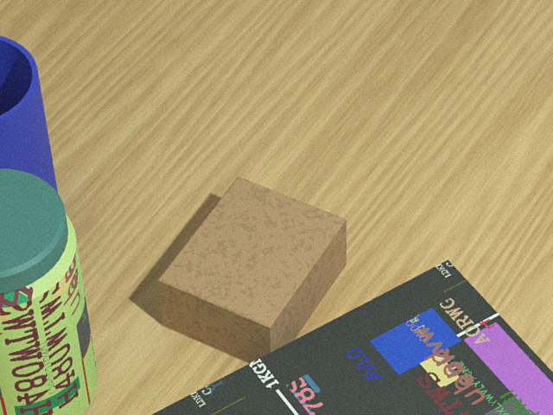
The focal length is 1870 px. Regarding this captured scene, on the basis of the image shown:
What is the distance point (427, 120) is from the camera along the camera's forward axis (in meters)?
1.089

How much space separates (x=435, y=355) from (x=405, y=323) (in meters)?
0.025

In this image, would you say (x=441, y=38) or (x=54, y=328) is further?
(x=441, y=38)

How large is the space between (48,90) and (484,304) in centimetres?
31.0

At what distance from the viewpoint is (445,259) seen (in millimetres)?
1017

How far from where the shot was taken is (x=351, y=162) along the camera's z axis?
1068 millimetres

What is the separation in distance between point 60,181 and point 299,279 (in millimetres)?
178

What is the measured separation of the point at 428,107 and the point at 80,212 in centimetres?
21.4

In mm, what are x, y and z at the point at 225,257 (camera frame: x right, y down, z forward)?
(-27, 26, 971)

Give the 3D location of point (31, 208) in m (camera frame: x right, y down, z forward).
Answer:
(-0.114, 0.001, 0.872)

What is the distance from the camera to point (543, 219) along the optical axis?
40.76 inches

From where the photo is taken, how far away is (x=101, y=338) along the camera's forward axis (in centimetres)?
98.7

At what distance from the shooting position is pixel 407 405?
92.2cm

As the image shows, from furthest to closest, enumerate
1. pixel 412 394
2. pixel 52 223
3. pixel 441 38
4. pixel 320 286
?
pixel 441 38, pixel 320 286, pixel 412 394, pixel 52 223

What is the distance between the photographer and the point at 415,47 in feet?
3.711

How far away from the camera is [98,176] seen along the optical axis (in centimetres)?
106.5

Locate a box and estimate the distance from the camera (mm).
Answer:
(253,271), 964 mm

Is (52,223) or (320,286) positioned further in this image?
(320,286)
